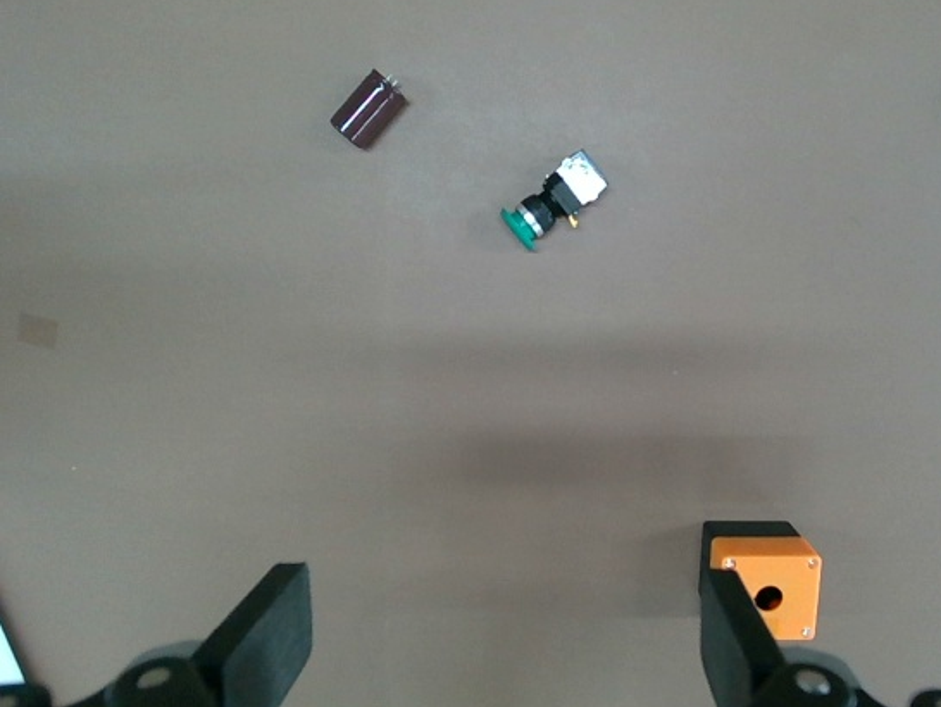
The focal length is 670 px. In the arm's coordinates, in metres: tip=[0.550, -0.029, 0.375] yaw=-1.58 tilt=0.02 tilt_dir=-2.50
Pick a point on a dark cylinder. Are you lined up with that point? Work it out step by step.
Dark cylinder: at (366, 106)
Where the gripper would land: (531, 350)
Error right in the picture ≈ -0.116 m
Error up in the picture ≈ 0.186 m
Picture right, in the arm's axes = (cos(yaw), sin(yaw)) = (cos(-1.58), sin(-1.58)) = (-0.009, -1.000)
Picture up, in the arm's axes = (-sin(yaw), cos(yaw)) = (1.000, -0.009)
Move = error right * picture right + error up * picture up = -0.116 * (-0.009, -1.000) + 0.186 * (1.000, -0.009) = (0.187, 0.114) m
Target = tip + move = (0.550, -0.029) + (0.187, 0.114) = (0.737, 0.085) m
Distance to move = sqrt(0.187^2 + 0.114^2) = 0.219 m
Lined up (within 0.02 m)? 0.219 >= 0.02, so no
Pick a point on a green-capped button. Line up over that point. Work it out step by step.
Green-capped button: at (548, 207)
Where the gripper would land: (531, 350)
Error right in the picture ≈ 0.016 m
Error up in the picture ≈ 0.111 m
Picture right, in the arm's axes = (cos(yaw), sin(yaw)) = (cos(-1.58), sin(-1.58)) = (-0.009, -1.000)
Picture up, in the arm's axes = (-sin(yaw), cos(yaw)) = (1.000, -0.009)
Move = error right * picture right + error up * picture up = 0.016 * (-0.009, -1.000) + 0.111 * (1.000, -0.009) = (0.111, -0.017) m
Target = tip + move = (0.550, -0.029) + (0.111, -0.017) = (0.661, -0.046) m
Distance to move = sqrt(0.111^2 + (-0.017)^2) = 0.112 m
Lined up already (within 0.02 m)? 0.112 >= 0.02, so no
